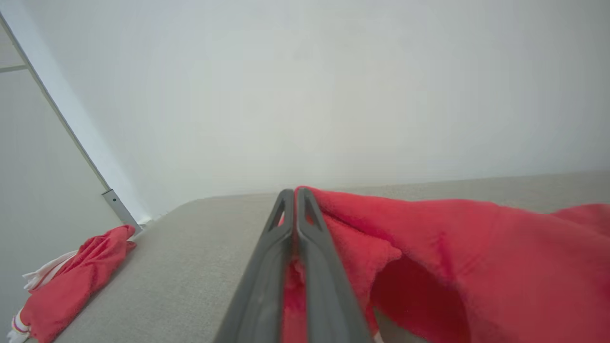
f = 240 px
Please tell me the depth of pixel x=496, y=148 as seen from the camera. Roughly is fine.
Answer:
~45 cm
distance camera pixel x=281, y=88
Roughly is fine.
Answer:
~59 cm
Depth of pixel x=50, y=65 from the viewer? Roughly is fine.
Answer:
~87 cm
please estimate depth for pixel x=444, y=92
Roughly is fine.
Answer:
~46 cm
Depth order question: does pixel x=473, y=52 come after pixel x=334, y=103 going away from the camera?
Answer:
no
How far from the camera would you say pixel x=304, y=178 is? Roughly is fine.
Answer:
~66 cm
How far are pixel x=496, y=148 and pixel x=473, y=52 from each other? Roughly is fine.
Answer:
~18 cm
